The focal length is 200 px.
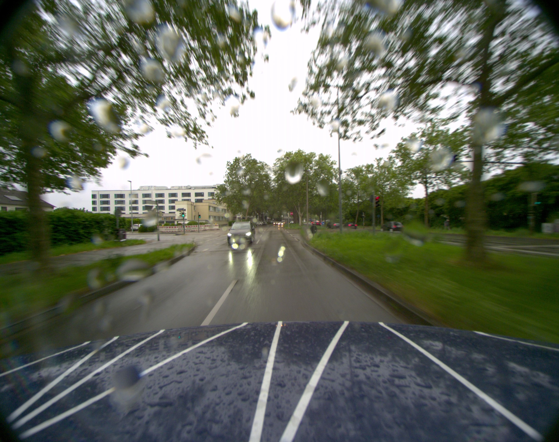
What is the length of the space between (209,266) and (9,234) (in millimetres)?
11711

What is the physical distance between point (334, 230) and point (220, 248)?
93.9ft

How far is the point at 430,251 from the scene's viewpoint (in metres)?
8.95

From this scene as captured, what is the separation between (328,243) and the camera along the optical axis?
11.1 meters

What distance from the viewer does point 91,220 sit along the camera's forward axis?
1477cm

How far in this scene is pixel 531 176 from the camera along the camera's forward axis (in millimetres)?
15394

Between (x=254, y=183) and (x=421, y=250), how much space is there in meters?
46.8

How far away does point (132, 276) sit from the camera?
6.02 metres

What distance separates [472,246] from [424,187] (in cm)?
2877

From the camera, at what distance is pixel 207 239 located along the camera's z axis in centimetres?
1980

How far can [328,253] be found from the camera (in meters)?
8.26

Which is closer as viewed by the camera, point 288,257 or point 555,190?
point 288,257

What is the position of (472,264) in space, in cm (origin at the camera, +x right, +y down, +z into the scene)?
(472, 102, 483)

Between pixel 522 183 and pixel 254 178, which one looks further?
pixel 254 178

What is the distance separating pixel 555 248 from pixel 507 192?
38.3ft

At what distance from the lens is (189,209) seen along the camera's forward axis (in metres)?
51.5

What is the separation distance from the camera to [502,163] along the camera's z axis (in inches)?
640

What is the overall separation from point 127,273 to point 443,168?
2957 cm

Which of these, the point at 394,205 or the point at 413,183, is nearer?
the point at 413,183

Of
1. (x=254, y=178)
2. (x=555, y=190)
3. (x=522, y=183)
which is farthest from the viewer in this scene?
(x=254, y=178)

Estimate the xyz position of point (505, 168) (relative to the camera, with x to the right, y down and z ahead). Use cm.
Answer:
(1842, -445, 1609)

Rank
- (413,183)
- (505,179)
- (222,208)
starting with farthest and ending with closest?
(222,208), (413,183), (505,179)

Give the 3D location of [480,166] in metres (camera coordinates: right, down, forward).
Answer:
(4.84, -1.38, 4.76)
